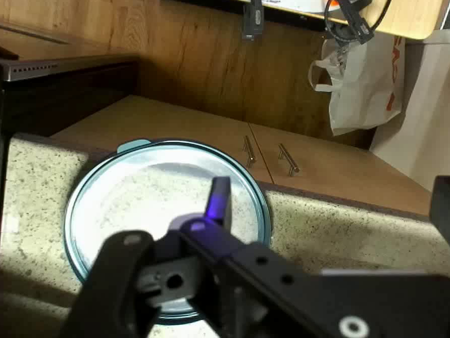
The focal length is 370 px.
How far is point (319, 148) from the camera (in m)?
1.172
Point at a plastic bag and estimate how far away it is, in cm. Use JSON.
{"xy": [364, 66], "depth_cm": 108.8}
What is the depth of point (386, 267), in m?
0.638
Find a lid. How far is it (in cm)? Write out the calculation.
Position in the image: (146, 186)
Edges: (65, 219), (254, 181)
Apparent size = √((254 − 65)² + (219 − 181)²) = 193 px
Actual size ≈ 26.9 cm
Depth = focal length × actual size / apparent size = 370 × 26.9 / 193 = 51.6 cm
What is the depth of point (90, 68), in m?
0.788
